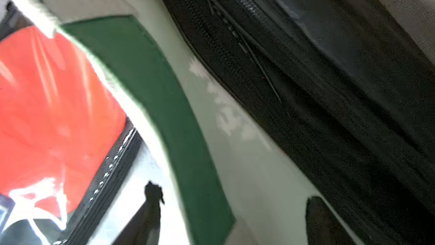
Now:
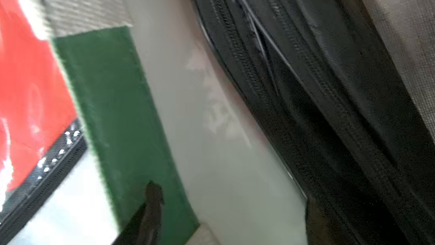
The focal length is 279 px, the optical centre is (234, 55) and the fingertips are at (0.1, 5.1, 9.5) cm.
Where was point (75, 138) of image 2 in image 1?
[115, 161]
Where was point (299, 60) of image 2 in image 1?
[284, 54]
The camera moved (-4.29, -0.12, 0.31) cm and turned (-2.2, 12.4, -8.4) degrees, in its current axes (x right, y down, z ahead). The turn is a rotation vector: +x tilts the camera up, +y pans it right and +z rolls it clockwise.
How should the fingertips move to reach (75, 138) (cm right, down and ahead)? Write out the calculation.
Match in image 1: (115, 161)
Lens distortion: small
Corrected for the turn = (115, 161) rotated by (2.2, -12.4, 8.4) degrees = (21, 137)
Disparity in x = 21 - 75 = -54 px
Pixels from centre = 21 - 234 = -213 px
Depth = (focal length · move right - pixels from centre · move ahead) / disparity = (279 · (-4.29) - (-213) · 0.31) / (-54) = (-1196.91 - (-66.03)) / (-54) = -1130.88 / (-54) = 20.9 cm
Right of the camera ≈ -12.0 cm
Down from the camera ≈ 5.8 cm
Offset = (right, down, depth) - fingertips = (-12.0, 5.8, 20.9) - (0.1, 5.1, 9.5) = (-12.1, 0.7, 11.4) cm
Is that point where the fingertips would close? no
